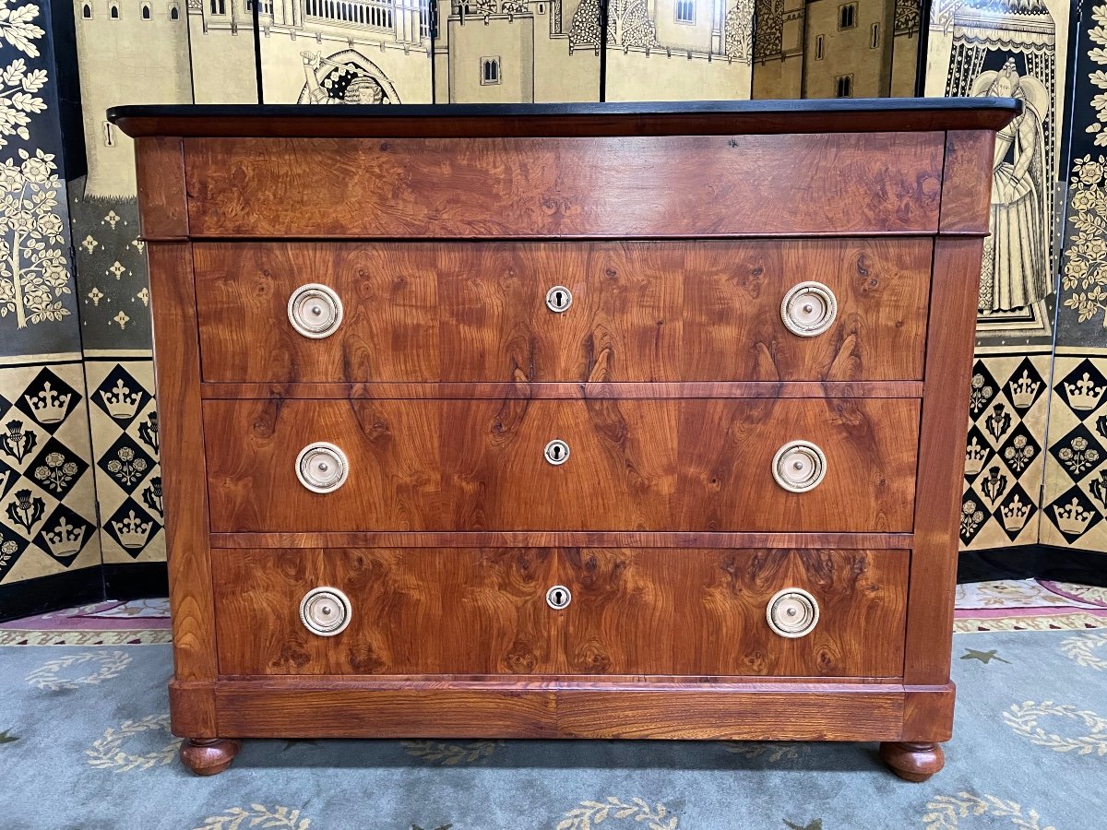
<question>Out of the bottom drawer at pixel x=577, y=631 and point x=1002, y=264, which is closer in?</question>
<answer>The bottom drawer at pixel x=577, y=631.</answer>
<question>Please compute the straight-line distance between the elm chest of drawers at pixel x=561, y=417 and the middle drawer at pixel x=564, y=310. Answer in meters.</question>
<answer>0.16 metres.</answer>
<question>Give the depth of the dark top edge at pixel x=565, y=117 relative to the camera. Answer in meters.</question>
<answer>1.31 metres.</answer>
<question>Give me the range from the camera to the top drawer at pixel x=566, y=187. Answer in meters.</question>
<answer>1.36 metres.</answer>
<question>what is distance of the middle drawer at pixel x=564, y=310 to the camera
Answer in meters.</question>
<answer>1.40 metres.</answer>
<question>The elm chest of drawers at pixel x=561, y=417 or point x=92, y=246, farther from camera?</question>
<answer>Point x=92, y=246.</answer>
